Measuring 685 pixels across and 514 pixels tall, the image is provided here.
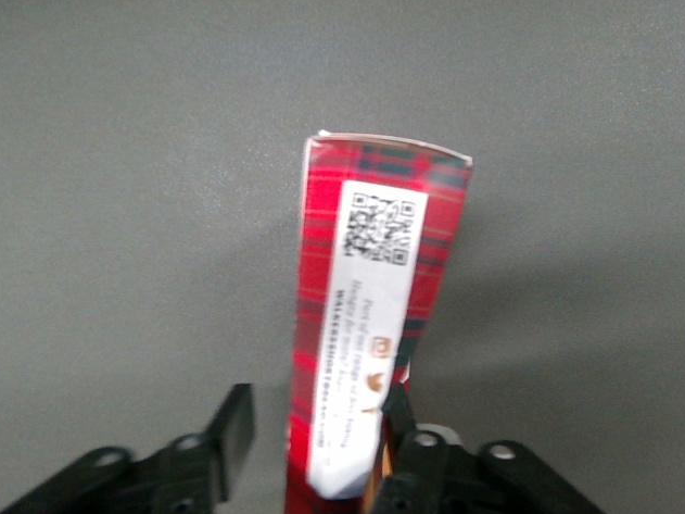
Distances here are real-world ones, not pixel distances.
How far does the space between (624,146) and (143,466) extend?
0.218 metres

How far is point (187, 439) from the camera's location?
113mm

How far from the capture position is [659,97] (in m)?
0.182

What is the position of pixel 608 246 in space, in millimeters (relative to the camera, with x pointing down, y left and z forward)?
(-5, -119, 187)

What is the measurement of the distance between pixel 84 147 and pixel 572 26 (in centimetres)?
23.2

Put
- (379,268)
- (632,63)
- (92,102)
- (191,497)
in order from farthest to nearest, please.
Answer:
(92,102), (632,63), (379,268), (191,497)

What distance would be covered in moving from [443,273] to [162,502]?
0.144 m

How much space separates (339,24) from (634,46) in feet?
0.423

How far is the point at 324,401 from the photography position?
13.5 centimetres

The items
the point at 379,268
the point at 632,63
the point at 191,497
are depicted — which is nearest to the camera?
the point at 191,497

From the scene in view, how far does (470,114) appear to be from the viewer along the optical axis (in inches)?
7.44

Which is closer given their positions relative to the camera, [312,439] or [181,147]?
[312,439]

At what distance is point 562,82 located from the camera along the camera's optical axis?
18.5 centimetres

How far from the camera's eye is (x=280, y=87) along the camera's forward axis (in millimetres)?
196

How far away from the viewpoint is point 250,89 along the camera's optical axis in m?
0.197

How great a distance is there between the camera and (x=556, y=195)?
0.187 m

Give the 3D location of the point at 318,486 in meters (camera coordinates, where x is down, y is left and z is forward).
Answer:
(0.077, 0.008, 0.139)

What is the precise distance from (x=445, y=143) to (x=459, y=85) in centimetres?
2.7

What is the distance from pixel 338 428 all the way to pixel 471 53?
16.6 centimetres

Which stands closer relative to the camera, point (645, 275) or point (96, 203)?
point (645, 275)

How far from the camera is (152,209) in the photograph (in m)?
0.204

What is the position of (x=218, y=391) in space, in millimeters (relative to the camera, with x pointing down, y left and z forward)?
(66, 61, 205)

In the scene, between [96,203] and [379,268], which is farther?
[96,203]
